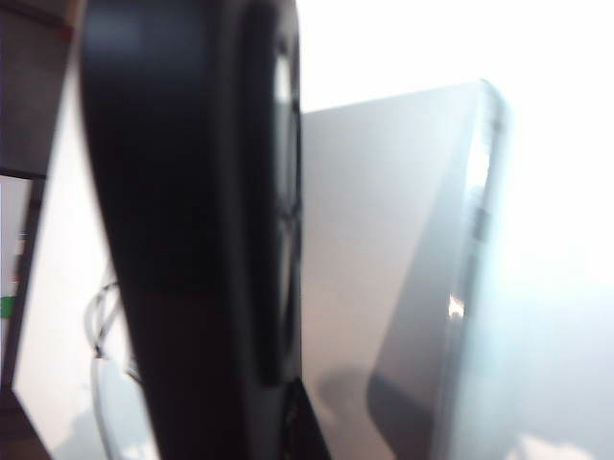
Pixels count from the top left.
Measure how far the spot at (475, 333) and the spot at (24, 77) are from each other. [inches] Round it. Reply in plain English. The spot at (475, 333) and the spot at (24, 77) sit about 102 in from each other.
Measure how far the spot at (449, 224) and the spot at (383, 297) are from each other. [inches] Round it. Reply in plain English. The spot at (449, 224) and the spot at (383, 297) sit about 2 in from each other.
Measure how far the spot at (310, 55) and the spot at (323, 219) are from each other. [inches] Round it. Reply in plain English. The spot at (310, 55) and the spot at (323, 219) sit about 5 in from each other.
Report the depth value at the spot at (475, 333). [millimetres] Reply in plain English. The spot at (475, 333) is at a depth of 189 mm.
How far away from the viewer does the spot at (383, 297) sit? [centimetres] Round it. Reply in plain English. The spot at (383, 297) has a depth from the camera of 21 cm.
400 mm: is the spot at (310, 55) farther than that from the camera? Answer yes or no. No
